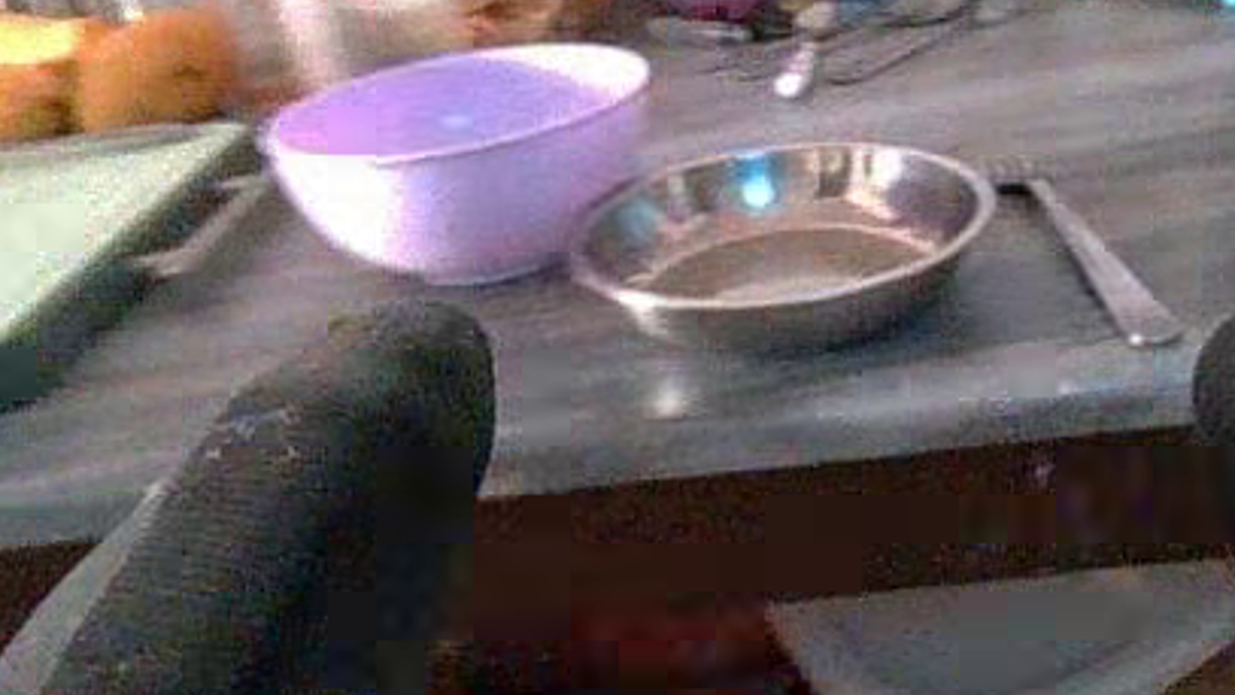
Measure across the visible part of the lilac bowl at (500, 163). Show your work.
True size: about 12.1 cm
Opposite edges: (287, 194), (636, 144)
Size in pixels = sqrt((636 - 287)^2 + (194 - 144)^2) = 353 px
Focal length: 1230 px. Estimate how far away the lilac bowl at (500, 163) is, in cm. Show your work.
Depth = focal length * true size / size in pixels = 1230 * 12.1 / 353 = 42.2 cm
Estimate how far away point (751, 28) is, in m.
0.745
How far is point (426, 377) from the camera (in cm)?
9.0
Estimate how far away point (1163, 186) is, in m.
0.461
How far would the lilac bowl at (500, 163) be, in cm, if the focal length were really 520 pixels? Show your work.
Depth = focal length * true size / size in pixels = 520 * 12.1 / 353 = 17.8 cm
